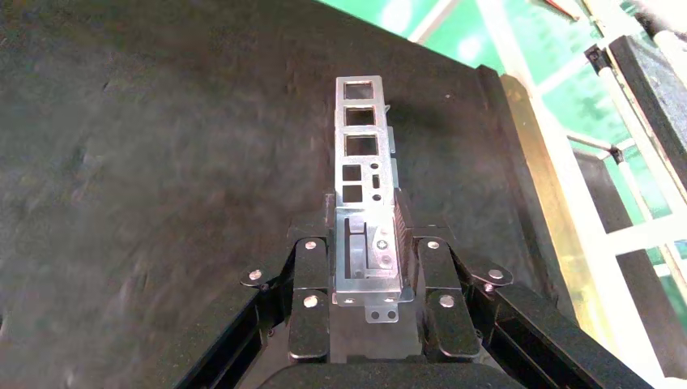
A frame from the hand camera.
- Between the point at (7, 134) and the point at (306, 250), how far is it? In mm, please.
- About 159 mm apart.
- The point at (306, 250) further away than the point at (154, 328)? (Y/N)
- N
- What's the distance from my viewpoint to the point at (7, 134)? In mm, please.
- The point at (7, 134) sits about 163 mm away.
- how far is the point at (160, 238) from the point at (154, 328) in real life
In mm, please.
- About 44 mm apart.
- I want to know how far the point at (163, 265) is from the camera. In mm, please.
- I'd estimate 176 mm.
